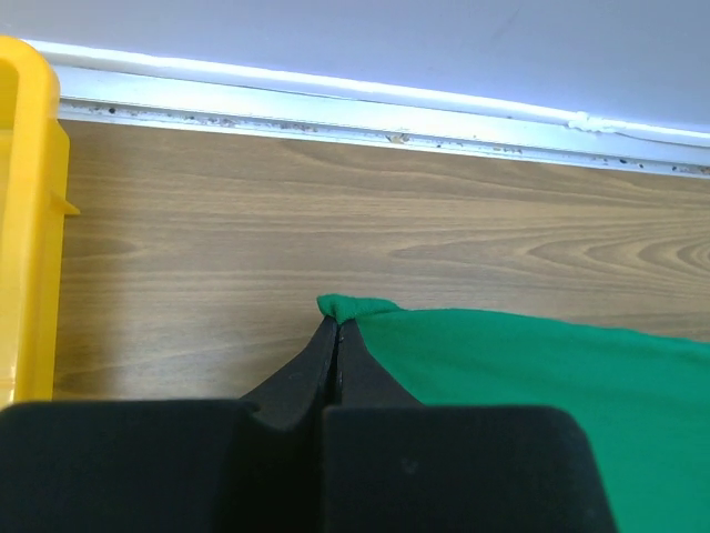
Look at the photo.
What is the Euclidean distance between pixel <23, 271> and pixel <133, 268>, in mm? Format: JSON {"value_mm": 69}
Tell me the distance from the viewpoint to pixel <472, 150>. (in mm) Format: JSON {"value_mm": 307}
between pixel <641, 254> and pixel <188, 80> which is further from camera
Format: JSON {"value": "pixel <641, 254>"}
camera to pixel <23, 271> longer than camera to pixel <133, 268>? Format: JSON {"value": false}
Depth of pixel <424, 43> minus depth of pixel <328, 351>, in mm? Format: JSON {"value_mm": 151}
